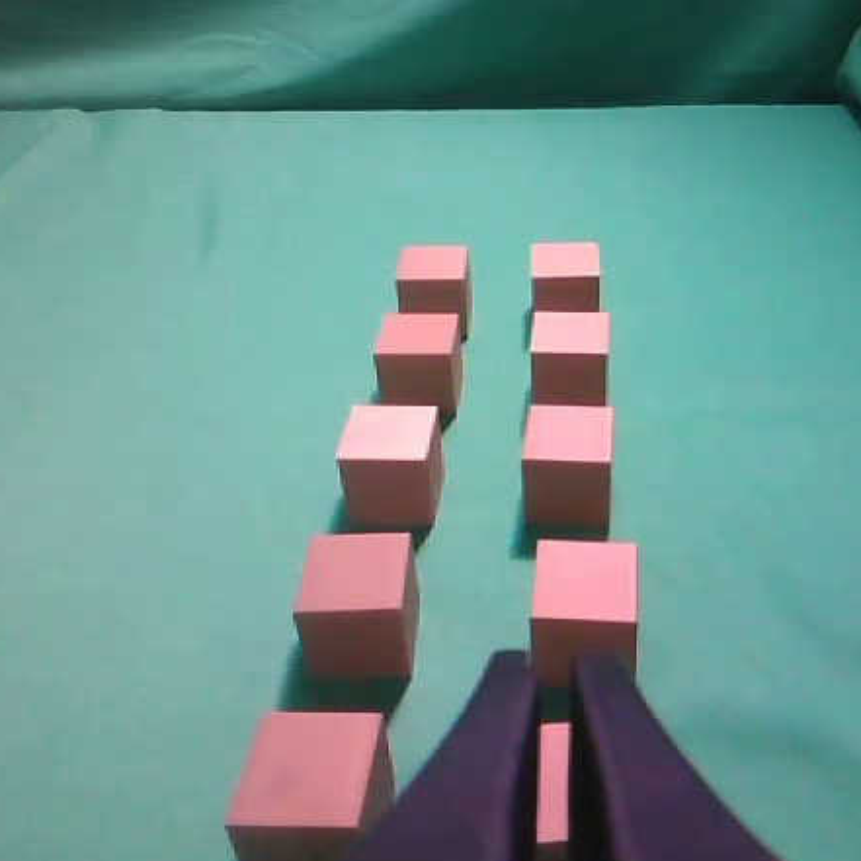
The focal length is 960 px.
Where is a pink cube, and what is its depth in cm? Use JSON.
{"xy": [584, 610], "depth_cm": 26.2}
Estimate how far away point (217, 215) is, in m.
0.542
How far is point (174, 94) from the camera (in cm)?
69.3
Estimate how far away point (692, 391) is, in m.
0.402
